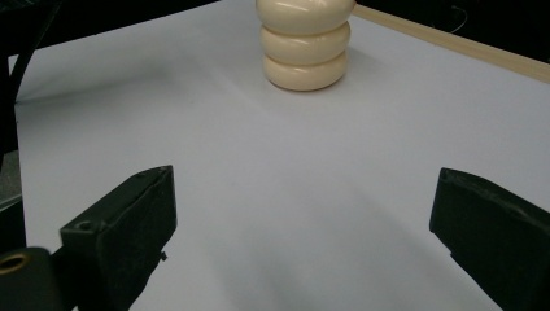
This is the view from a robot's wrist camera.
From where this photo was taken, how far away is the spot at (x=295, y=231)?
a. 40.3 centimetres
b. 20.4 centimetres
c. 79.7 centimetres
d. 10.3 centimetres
b
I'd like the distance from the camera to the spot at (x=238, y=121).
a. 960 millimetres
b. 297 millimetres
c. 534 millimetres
b
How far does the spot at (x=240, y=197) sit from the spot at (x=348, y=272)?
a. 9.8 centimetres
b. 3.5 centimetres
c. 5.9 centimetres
a
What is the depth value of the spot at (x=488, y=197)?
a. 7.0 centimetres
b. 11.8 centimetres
a
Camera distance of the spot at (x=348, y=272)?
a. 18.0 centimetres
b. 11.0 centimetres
a
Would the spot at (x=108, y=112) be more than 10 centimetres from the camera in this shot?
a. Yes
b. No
a
